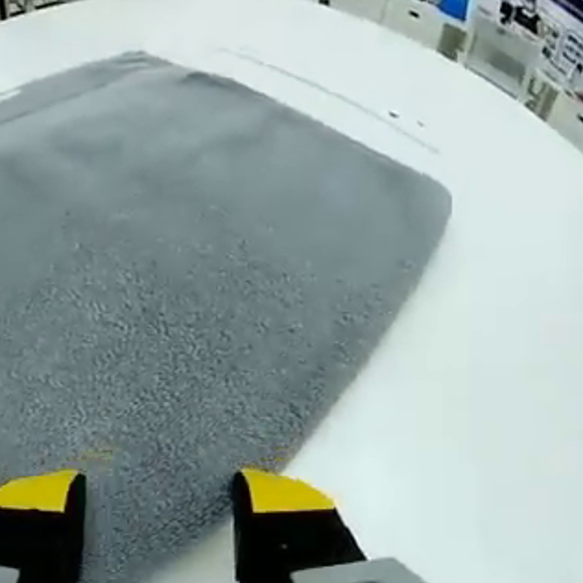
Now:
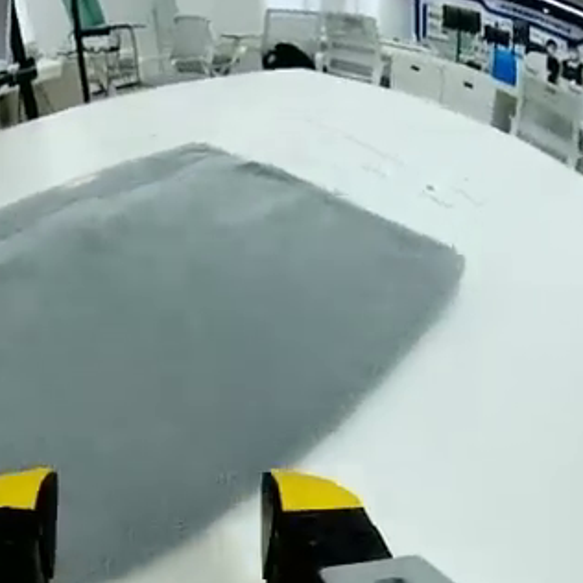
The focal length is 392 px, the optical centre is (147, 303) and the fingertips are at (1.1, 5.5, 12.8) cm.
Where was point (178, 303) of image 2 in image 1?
[126, 244]
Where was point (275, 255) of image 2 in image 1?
[239, 183]
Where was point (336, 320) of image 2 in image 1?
[318, 269]
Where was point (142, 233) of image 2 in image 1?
[79, 156]
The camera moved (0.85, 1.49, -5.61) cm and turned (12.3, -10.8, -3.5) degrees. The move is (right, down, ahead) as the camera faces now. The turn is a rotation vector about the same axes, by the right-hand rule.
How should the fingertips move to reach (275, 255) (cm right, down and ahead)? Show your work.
Same point in image 1: (239, 183)
Lens distortion: small
Corrected for the turn = (239, 183) rotated by (-12.3, 10.8, 3.5) degrees = (321, 274)
Shift in x = 321 − 275 = 46 px
Pixels from centre = 321 − 147 = 174 px
Depth = (focal length × move right − pixels from centre × move ahead) / shift = (392 × 0.85 − 174 × (-5.61)) / 46 = (333.2 − (-976.14)) / 46 = 1309.34 / 46 = 28.5 cm
Right of the camera ≈ 9.7 cm
Down from the camera ≈ -3.6 cm
From the fingertips = (right, down, depth) − fingertips = (9.7, -3.6, 28.5) − (1.1, 5.5, 12.8) = (8.6, -9.1, 15.7) cm
Between the fingers? no
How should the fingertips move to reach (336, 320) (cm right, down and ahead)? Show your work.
Same point in image 1: (318, 269)
Lens distortion: significant, but it mostly cancels in the depth
Corrected for the turn = (318, 269) rotated by (-12.3, 10.8, 3.5) degrees = (416, 369)
Shift in x = 416 − 336 = 80 px
Pixels from centre = 416 − 147 = 269 px
Depth = (focal length × move right − pixels from centre × move ahead) / shift = (392 × 0.85 − 269 × (-5.61)) / 80 = (333.2 − (-1509.09)) / 80 = 1842.29 / 80 = 23.0 cm
Right of the camera ≈ 12.1 cm
Down from the camera ≈ 1.1 cm
From the fingertips = (right, down, depth) − fingertips = (12.1, 1.1, 23.0) − (1.1, 5.5, 12.8) = (11.0, -4.4, 10.2) cm
Between the fingers? no
